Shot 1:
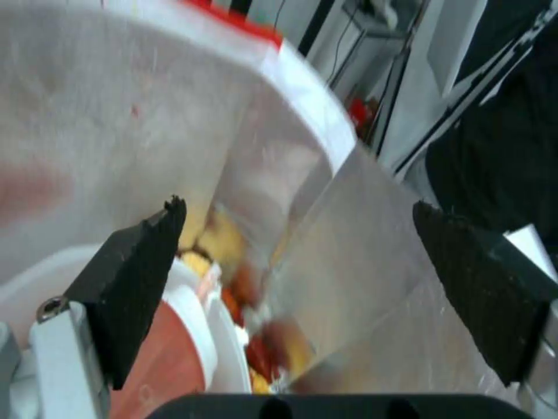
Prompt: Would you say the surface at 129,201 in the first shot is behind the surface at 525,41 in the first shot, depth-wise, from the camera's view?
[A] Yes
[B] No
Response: B

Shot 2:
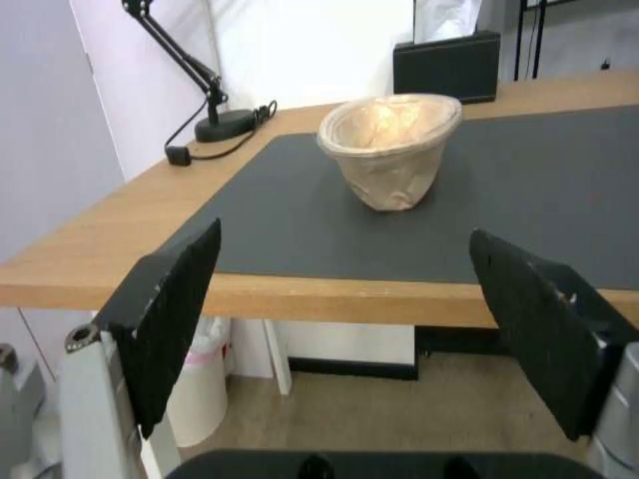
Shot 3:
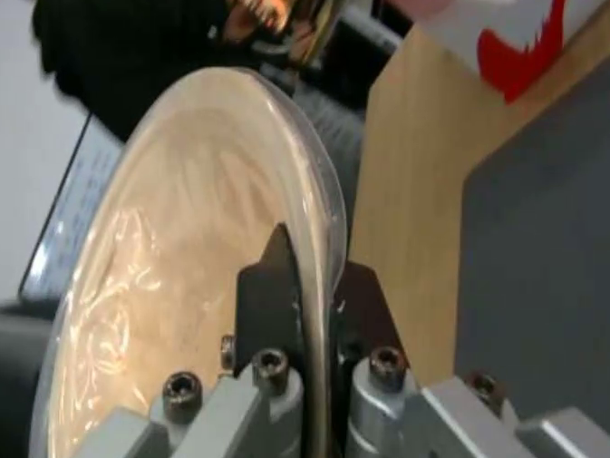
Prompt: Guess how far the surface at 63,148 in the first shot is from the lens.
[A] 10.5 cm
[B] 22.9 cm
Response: B

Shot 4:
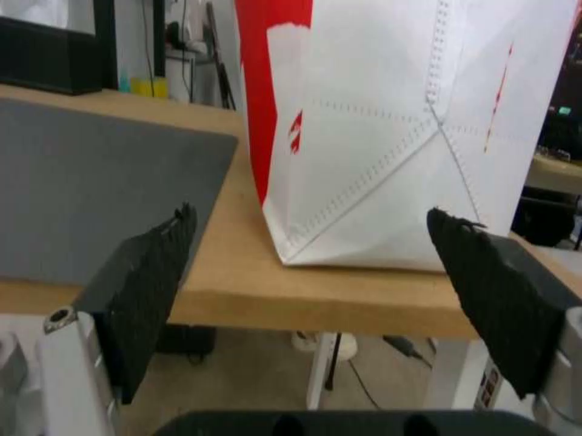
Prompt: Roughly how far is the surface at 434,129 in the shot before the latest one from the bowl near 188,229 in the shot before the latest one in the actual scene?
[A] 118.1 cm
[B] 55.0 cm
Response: B

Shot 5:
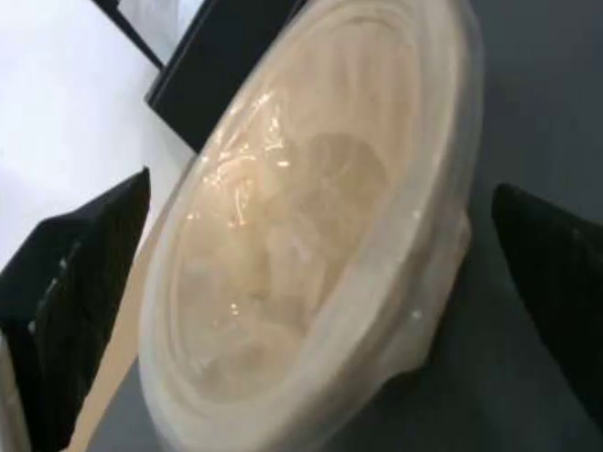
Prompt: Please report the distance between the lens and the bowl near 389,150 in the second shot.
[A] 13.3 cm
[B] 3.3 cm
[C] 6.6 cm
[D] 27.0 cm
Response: D

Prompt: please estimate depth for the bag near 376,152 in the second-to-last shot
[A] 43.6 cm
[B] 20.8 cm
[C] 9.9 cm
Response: B

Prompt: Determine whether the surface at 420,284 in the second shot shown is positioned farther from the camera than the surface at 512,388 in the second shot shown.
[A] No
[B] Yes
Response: A

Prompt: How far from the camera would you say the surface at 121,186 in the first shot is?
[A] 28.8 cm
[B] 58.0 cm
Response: A

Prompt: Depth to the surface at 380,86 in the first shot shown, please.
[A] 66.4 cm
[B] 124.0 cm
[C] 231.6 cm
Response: C

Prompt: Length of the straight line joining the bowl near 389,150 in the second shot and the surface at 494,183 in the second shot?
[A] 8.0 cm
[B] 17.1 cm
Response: B

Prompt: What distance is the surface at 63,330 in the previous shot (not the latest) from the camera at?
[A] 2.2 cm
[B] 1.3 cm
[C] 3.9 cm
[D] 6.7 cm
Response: D

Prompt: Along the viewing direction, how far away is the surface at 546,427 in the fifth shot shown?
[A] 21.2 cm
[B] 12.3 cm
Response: B

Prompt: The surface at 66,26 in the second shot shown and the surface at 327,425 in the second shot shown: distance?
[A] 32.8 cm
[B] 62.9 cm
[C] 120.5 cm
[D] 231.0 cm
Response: C

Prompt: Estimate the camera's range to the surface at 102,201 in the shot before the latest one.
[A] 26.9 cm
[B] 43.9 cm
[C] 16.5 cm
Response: A

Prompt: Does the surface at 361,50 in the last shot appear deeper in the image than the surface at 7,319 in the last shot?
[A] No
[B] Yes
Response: B

